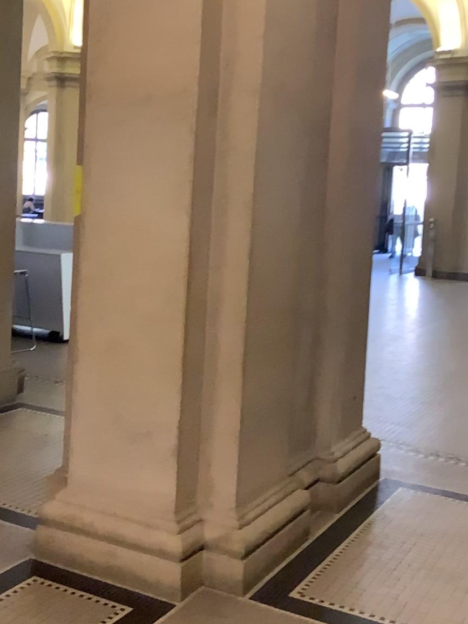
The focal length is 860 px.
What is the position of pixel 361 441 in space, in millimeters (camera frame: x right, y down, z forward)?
(695, 703, 4783)

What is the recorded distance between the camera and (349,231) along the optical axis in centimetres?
445

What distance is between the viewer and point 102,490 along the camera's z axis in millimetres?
3606

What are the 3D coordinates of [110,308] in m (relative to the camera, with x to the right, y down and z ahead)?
(-0.50, -0.02, 3.52)

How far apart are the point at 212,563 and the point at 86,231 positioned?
4.66 ft

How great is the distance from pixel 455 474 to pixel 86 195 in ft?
9.09

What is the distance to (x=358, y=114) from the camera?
4358 millimetres

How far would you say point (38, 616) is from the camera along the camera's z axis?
3.17m

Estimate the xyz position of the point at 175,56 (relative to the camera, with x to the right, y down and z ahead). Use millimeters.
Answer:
(-225, -986, 3269)

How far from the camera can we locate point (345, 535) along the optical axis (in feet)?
13.6

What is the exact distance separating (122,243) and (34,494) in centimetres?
154

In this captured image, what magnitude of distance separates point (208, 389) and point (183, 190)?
31.4 inches

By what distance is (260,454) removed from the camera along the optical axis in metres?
3.81

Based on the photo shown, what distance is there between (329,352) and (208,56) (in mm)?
1721

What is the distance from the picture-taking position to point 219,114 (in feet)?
11.1

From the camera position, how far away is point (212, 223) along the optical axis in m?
3.43

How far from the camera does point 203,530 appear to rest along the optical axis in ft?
11.5
